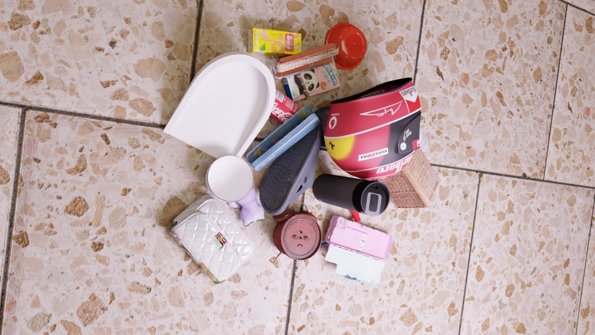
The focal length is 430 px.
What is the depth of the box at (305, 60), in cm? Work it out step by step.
Edges: (273, 70), (338, 48)
Physical span ≈ 17.6 cm
Apparent span = √((338 − 273)² + (70 − 48)²) = 69 px
Distance from the camera = focal length × physical span ÷ apparent span = 430 × 17.6 ÷ 69 = 109.7 cm
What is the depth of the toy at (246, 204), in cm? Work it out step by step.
Edges: (247, 194), (263, 219)
Physical span ≈ 7.7 cm
Apparent span = √((263 − 247)² + (219 − 194)²) = 30 px
Distance from the camera = focal length × physical span ÷ apparent span = 430 × 7.7 ÷ 30 = 110.4 cm
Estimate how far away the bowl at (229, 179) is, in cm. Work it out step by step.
Edges: (205, 177), (253, 177)
Physical span ≈ 11.5 cm
Apparent span = 253 − 205 = 48 px
Distance from the camera = focal length × physical span ÷ apparent span = 430 × 11.5 ÷ 48 = 103.0 cm
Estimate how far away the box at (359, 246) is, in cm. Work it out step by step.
Edges: (326, 235), (388, 256)
Physical span ≈ 18.8 cm
Apparent span = √((388 − 326)² + (256 − 235)²) = 65 px
Distance from the camera = focal length × physical span ÷ apparent span = 430 × 18.8 ÷ 65 = 124.4 cm
